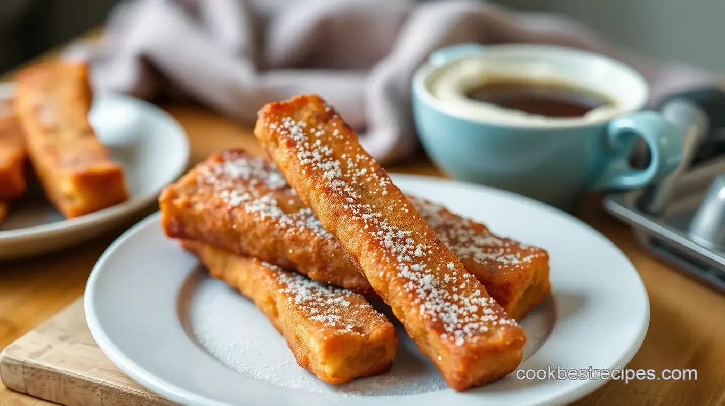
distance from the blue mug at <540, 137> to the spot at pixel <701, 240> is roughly 8.1 cm
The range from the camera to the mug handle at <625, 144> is 51.1 cm.
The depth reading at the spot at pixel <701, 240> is 47.4 cm.
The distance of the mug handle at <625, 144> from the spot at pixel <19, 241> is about 26.3 cm.
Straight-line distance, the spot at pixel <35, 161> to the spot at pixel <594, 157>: 25.4 cm.
